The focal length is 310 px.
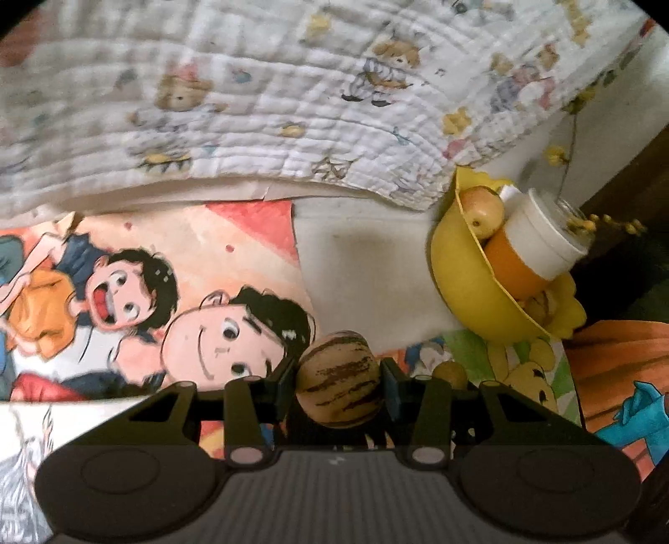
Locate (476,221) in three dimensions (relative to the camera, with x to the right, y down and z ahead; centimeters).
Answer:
(14.0, -6.9, 28.4)

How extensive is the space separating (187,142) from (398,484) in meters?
0.196

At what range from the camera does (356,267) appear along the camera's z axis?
303mm

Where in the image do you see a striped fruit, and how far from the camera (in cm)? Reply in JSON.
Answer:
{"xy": [339, 378], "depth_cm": 13.4}

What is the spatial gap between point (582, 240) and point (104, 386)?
0.405 metres

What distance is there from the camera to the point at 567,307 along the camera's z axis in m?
0.294

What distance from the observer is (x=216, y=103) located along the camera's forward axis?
14.4 cm

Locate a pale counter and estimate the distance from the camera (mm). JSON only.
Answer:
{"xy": [368, 272], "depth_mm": 307}

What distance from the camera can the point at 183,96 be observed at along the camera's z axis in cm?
12.9

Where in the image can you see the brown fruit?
[449,372]

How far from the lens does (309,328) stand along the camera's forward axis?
0.253m

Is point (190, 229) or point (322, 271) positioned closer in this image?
point (190, 229)

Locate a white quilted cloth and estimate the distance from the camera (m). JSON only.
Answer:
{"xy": [251, 104], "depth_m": 0.154}

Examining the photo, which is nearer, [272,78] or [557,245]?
[272,78]

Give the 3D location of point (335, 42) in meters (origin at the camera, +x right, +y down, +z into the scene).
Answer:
(-0.001, -0.139, 0.132)

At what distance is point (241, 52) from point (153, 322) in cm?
18.9

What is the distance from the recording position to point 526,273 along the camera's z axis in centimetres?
26.0

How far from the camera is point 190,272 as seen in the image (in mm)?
231

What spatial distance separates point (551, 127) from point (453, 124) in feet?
0.552

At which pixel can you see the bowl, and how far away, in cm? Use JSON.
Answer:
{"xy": [464, 284], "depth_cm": 27.8}

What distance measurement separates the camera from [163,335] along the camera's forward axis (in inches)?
7.88

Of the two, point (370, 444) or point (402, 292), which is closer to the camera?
point (370, 444)
